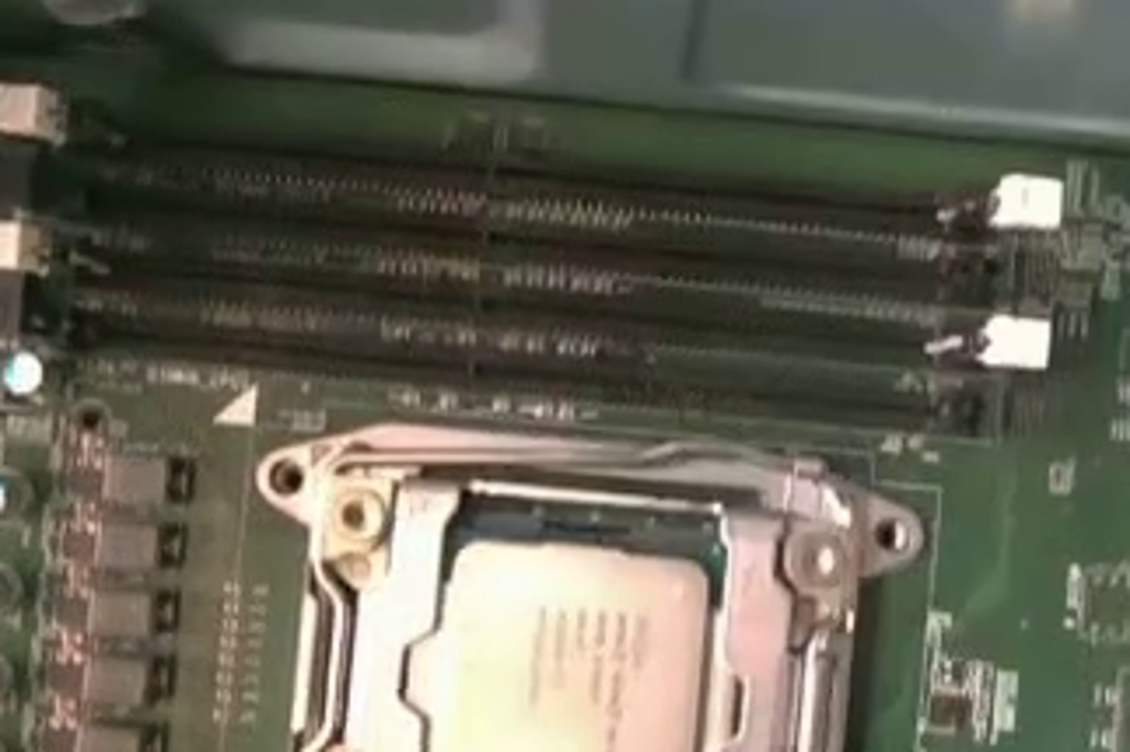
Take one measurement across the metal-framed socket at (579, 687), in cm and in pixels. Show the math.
Real span ~ 8.5 cm
Opposite edges: (297, 660), (848, 713)
Span in pixels = sqrt((848 - 297)**2 + (713 - 660)**2) = 554 px
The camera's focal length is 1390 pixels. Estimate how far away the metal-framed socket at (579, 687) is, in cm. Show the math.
Distance from the camera = focal length * real span / span in pixels = 1390 * 8.5 / 554 = 21.3 cm
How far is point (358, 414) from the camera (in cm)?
21.8
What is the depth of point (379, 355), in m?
0.216
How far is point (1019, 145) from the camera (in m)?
0.219
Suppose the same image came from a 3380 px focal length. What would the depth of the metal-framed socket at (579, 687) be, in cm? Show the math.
Distance from the camera = focal length * real span / span in pixels = 3380 * 8.5 / 554 = 51.9 cm
